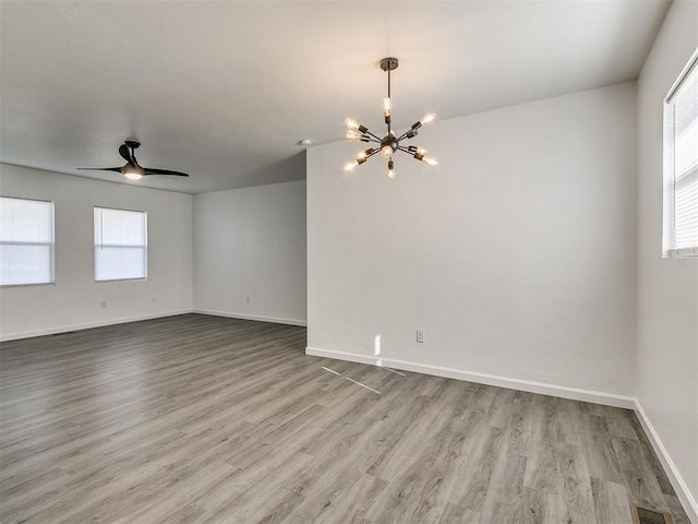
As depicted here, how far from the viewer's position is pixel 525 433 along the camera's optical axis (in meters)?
2.59

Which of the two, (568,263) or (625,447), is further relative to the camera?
(568,263)

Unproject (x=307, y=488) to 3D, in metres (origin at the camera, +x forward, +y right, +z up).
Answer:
(2.00, -0.24, -1.27)

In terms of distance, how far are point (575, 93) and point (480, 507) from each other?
3.33 metres

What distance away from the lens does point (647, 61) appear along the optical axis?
2.60m

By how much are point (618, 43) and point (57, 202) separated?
7676 millimetres

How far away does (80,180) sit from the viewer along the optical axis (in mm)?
6297

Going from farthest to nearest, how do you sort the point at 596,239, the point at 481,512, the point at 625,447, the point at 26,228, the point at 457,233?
the point at 26,228
the point at 457,233
the point at 596,239
the point at 625,447
the point at 481,512

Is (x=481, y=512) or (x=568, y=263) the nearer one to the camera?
(x=481, y=512)

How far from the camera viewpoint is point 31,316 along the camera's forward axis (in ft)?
18.8

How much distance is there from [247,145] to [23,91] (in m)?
2.16

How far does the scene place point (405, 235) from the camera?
4008 millimetres

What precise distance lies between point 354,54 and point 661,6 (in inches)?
72.1

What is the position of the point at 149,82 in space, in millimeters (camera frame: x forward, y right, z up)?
(2900, -1625, 1465)

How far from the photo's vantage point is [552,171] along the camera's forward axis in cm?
325

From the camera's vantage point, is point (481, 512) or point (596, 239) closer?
point (481, 512)

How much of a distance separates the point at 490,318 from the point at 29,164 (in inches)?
270

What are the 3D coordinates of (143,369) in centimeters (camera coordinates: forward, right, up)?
(411, -238, -124)

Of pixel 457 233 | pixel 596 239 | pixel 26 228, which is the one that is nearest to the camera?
pixel 596 239

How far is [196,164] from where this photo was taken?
5535 millimetres

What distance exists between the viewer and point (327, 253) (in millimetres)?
4598

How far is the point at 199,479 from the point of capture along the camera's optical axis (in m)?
2.07

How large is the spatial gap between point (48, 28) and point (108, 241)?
540 cm
